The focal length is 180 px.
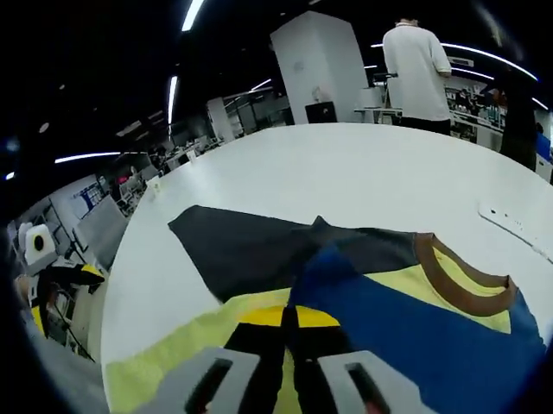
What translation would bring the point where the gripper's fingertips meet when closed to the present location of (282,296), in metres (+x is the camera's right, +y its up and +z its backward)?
(-0.015, -0.012, -0.024)

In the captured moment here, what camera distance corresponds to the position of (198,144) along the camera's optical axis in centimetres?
416.5

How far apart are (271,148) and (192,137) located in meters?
4.999

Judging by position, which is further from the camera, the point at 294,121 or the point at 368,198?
the point at 294,121

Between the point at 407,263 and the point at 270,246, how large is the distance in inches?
5.99

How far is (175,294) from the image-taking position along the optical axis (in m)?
0.183

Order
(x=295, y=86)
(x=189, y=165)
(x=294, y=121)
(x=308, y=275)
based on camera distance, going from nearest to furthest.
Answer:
(x=308, y=275) < (x=189, y=165) < (x=295, y=86) < (x=294, y=121)

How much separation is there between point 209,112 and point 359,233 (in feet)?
18.542

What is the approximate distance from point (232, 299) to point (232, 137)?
5564mm

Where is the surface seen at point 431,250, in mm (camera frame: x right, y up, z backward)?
(144, -30, -136)

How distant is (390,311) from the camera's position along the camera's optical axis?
0.110 meters

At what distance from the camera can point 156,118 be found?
11.993 feet

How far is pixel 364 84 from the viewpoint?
2.089 metres

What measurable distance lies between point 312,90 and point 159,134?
4481 millimetres

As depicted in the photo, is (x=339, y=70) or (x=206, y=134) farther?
(x=206, y=134)

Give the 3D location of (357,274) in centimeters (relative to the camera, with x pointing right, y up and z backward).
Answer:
(6.4, -4.9, -14.9)

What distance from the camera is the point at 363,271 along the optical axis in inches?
5.99

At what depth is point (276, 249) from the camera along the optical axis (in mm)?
206

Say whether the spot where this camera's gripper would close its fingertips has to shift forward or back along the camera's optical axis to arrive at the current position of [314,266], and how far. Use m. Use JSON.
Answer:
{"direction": "forward", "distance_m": 0.029}

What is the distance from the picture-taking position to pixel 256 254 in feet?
0.686

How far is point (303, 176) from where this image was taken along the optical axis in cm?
37.3

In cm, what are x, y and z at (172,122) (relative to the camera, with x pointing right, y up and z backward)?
(-324.5, 278.8, -389.7)

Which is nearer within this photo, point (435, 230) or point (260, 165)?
point (435, 230)

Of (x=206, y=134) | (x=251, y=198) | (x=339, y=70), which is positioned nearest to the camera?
(x=251, y=198)

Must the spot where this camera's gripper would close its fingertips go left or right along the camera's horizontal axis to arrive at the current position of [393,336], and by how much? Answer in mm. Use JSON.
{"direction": "right", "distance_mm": 65}

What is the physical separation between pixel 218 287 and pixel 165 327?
0.276 feet

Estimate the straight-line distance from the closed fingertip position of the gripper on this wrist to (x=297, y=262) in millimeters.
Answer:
54
